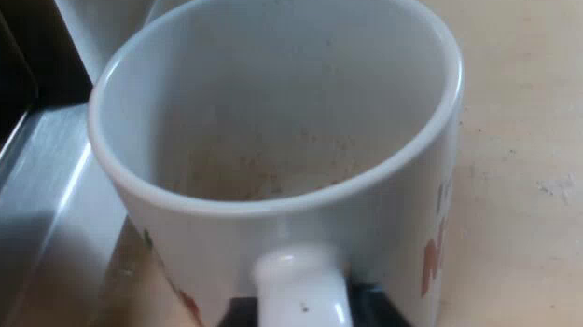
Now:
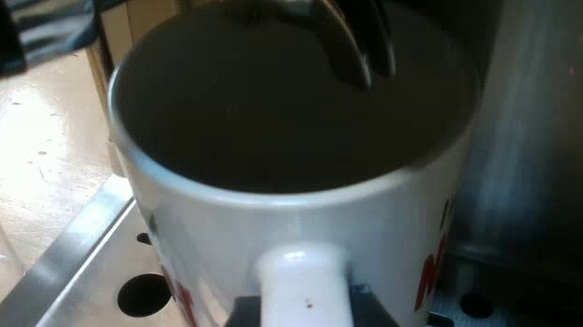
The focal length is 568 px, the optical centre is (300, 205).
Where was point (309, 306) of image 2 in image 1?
moved
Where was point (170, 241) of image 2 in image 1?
moved
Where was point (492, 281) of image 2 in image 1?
out of view
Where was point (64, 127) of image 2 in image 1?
out of view
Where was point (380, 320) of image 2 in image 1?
on the gripper
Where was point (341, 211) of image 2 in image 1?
moved
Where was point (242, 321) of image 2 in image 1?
on the gripper
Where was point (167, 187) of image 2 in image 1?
moved
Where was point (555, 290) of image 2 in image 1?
out of view
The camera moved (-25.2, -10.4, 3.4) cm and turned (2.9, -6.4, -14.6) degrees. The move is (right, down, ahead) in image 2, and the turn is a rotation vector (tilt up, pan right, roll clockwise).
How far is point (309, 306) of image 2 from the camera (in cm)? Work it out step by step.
Match in image 1: it moved, so can't triangulate
Depth: about 9.8 cm
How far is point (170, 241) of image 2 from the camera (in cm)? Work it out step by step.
Match in image 1: it moved, so can't triangulate
Depth: about 12.2 cm
